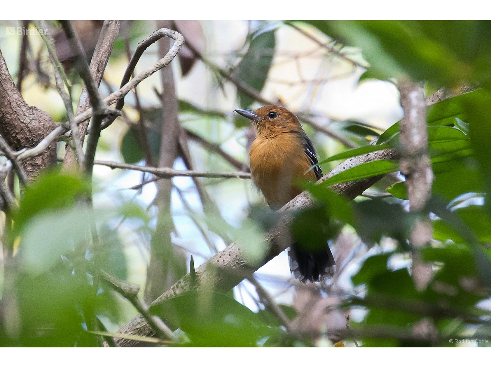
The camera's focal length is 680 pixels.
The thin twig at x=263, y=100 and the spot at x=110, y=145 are 6 inches apart.
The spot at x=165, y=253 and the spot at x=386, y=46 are 5 inches apart.
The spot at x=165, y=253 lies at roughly 11 inches from the camera.
